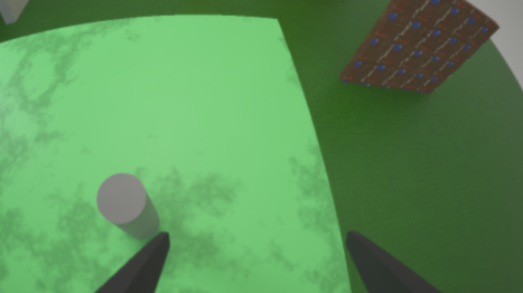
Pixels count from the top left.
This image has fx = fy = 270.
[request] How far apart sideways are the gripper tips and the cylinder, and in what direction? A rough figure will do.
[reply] 81 millimetres to the left
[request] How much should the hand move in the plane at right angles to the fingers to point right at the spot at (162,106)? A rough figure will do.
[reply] 94 millimetres to the left; 66 millimetres up
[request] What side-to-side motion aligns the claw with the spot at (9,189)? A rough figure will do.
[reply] 253 millimetres to the left
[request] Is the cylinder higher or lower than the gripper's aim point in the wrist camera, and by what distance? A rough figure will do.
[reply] 10 millimetres up
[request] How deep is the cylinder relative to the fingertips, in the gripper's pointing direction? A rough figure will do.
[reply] 21 millimetres
